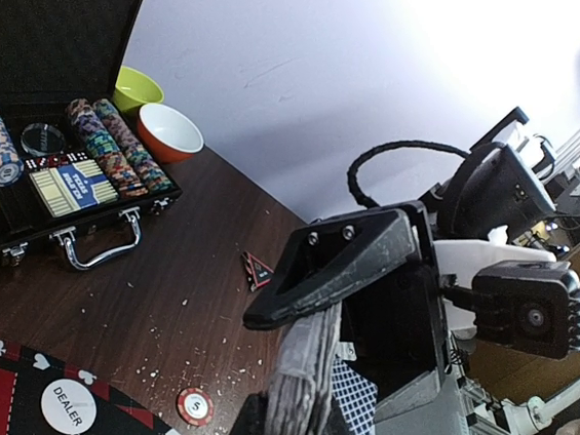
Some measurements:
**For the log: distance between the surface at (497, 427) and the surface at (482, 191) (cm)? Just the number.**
86.0

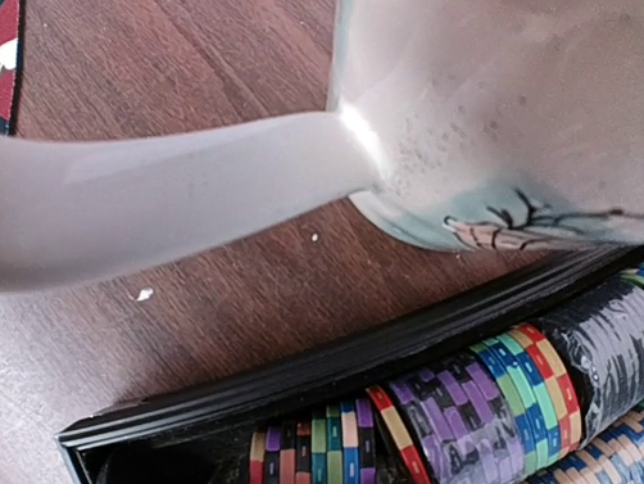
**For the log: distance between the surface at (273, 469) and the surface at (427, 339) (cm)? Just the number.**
4.5

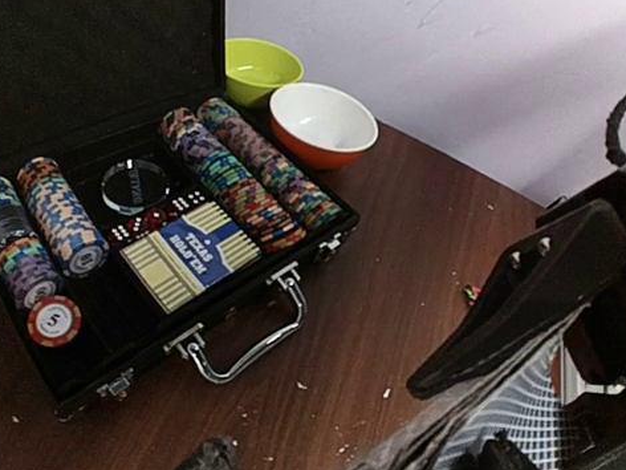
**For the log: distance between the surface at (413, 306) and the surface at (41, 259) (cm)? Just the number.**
30.9

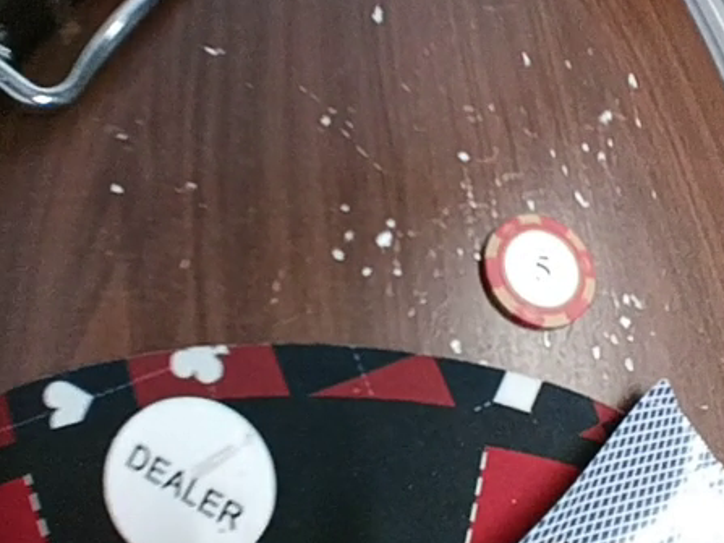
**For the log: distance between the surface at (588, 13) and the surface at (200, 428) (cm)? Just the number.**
24.5

